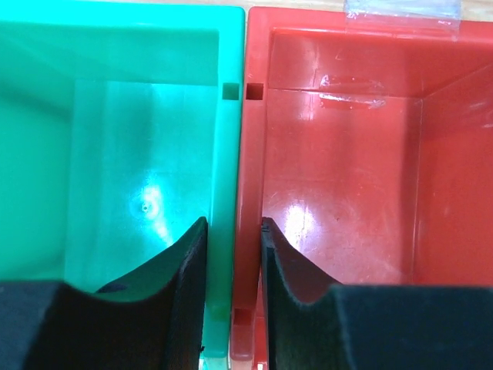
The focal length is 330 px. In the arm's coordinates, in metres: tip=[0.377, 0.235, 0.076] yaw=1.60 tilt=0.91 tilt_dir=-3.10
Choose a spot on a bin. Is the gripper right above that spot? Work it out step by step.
Bin: pixel (393, 111)
Going straight down, the gripper lands at: (237, 226)
Error right in the picture ≈ 0.093 m
Error up in the picture ≈ 0.066 m
Picture right, in the arm's axes = (cos(yaw), sin(yaw)) = (cos(1.60), sin(1.60)) = (-0.029, 1.000)
Picture up, in the arm's axes = (-sin(yaw), cos(yaw)) = (-1.000, -0.029)
Move = error right · picture right + error up · picture up = 0.093 · (-0.029, 1.000) + 0.066 · (-1.000, -0.029) = (-0.069, 0.091) m
Goal = tip + move = (0.377, 0.235) + (-0.069, 0.091) = (0.308, 0.326) m
Length of the move = √((-0.069)² + 0.091²) = 0.114 m
Lined up (within 0.02 m)? 0.114 ≥ 0.02, so no
